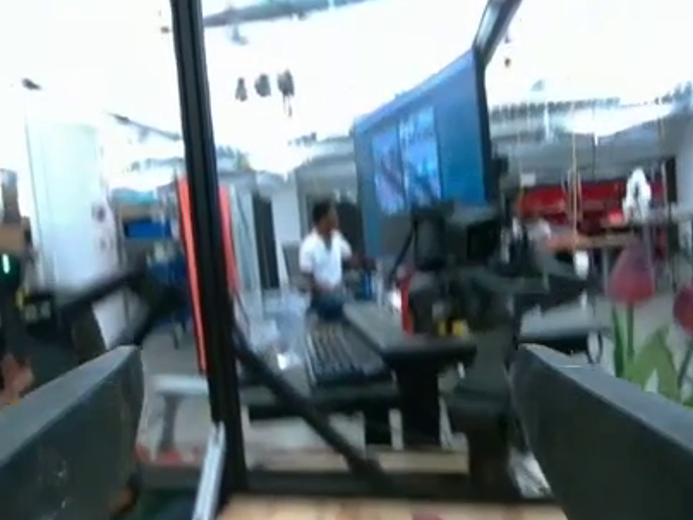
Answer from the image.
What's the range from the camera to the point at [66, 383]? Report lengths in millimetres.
79mm.
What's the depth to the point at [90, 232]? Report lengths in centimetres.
477.7cm.
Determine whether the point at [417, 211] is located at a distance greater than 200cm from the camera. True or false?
False.
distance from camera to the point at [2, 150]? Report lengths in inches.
163.5in.
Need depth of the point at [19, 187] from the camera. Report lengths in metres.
4.241m.
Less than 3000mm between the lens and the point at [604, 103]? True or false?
False.
